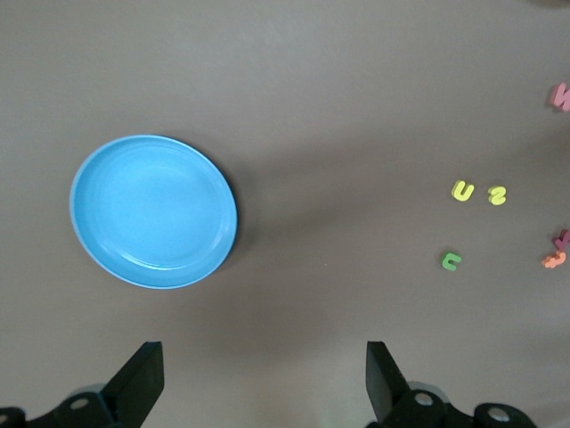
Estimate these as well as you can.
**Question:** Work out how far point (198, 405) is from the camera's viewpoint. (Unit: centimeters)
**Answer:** About 54.6 cm from the camera.

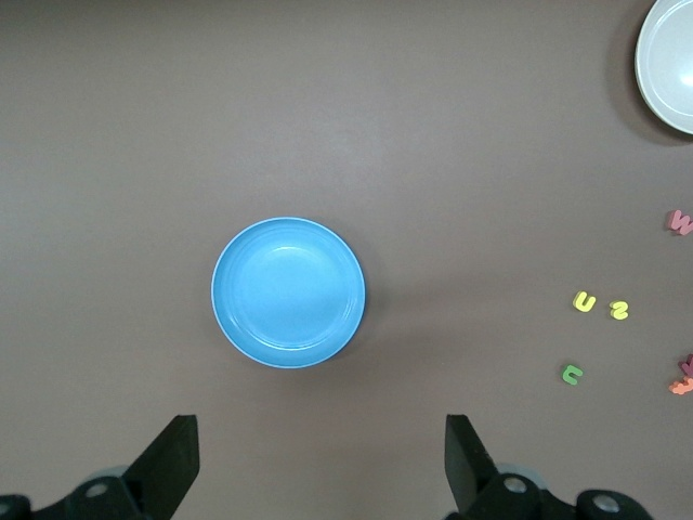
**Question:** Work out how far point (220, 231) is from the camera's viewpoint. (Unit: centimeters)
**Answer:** About 55.1 cm from the camera.

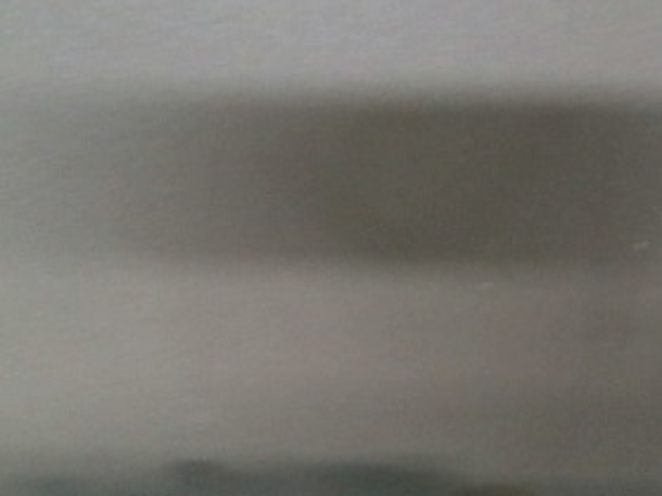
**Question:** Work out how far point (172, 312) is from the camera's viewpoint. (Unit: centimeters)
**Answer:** About 17.1 cm from the camera.

